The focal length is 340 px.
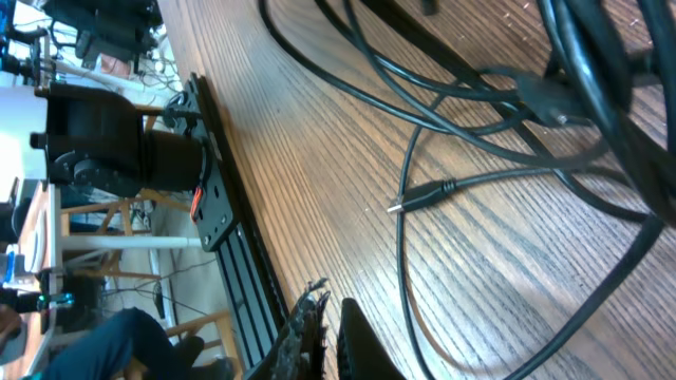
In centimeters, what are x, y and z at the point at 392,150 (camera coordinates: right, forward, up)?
(4.2, 25.0, 2.7)

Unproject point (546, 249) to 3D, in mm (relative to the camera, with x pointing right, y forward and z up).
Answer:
(110, 177, -32)

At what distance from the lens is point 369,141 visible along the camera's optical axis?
266mm

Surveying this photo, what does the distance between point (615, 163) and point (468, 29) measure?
118 millimetres

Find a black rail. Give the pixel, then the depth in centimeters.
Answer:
(227, 248), 35.6 centimeters

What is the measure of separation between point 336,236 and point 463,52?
162 mm

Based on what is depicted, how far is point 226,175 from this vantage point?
368 millimetres

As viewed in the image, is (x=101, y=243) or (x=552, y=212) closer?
(x=552, y=212)

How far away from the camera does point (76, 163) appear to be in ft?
0.910

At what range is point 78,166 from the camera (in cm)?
27.7

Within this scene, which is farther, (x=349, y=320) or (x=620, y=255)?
(x=620, y=255)

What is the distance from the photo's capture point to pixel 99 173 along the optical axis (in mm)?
287

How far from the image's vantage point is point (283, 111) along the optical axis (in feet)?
1.132

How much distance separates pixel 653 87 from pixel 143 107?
0.394 m

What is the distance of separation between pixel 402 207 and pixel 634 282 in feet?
0.410

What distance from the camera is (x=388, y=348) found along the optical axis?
234mm

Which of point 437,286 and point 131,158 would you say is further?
point 131,158

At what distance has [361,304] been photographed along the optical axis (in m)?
0.253
